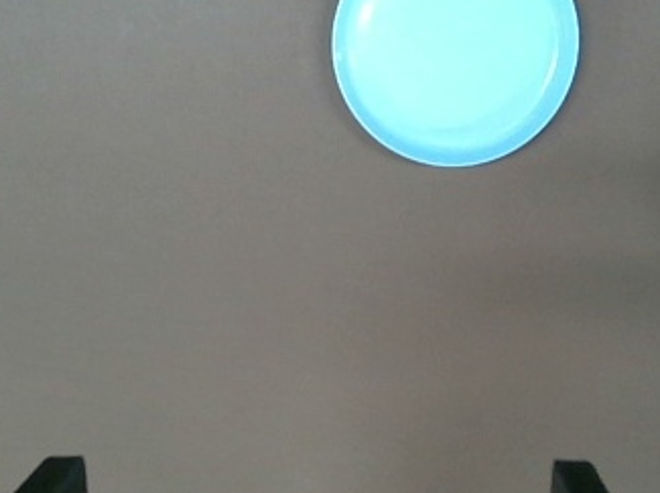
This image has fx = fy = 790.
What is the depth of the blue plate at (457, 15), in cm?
59.8
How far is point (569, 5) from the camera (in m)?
0.585
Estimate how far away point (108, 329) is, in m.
0.677
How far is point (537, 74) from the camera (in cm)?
60.5
